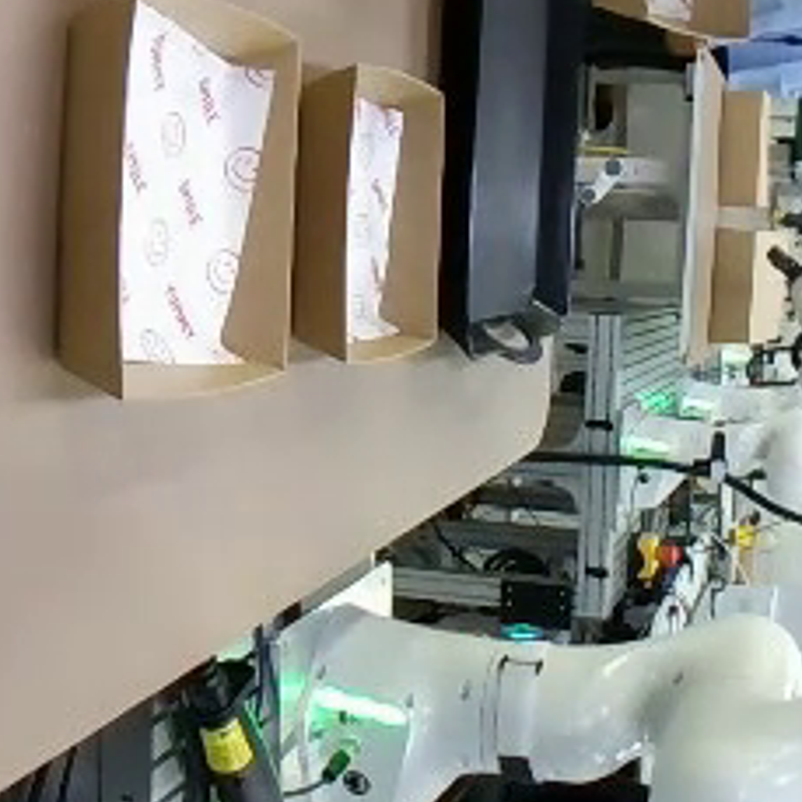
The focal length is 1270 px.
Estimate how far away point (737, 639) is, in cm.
100.4
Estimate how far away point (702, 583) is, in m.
3.094
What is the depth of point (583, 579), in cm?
259.8
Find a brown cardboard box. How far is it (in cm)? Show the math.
Location: (411, 313)
Endpoints: (363, 362), (374, 68)
Apparent size = sqrt((374 - 363)^2 + (362 - 68)^2) = 294 px
Physical size: about 15.6 cm
Distance from the camera = focal length * physical size / apparent size = 1270 * 15.6 / 294 = 67.4 cm
